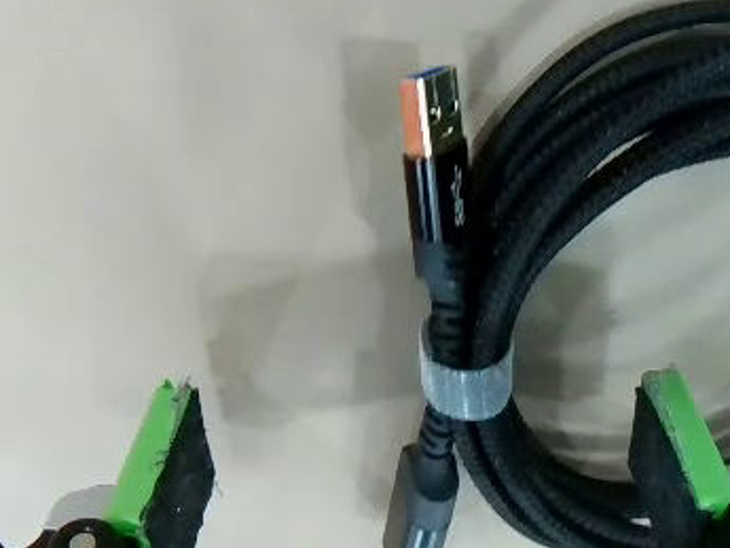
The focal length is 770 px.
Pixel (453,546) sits 18.3 centimetres from the camera.
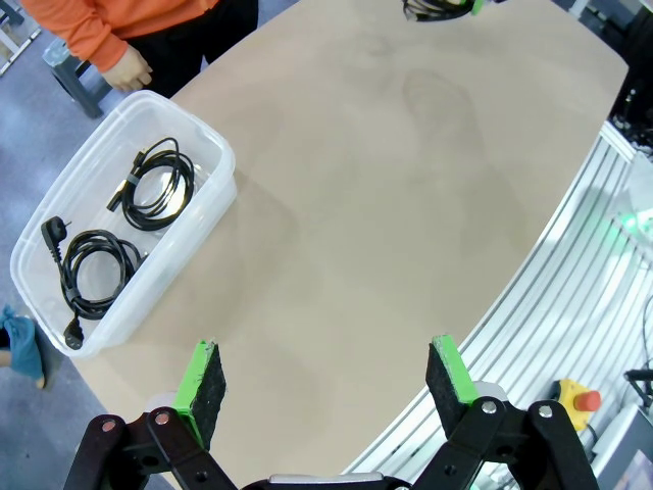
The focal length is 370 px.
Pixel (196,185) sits 51.8 centimetres from the camera.
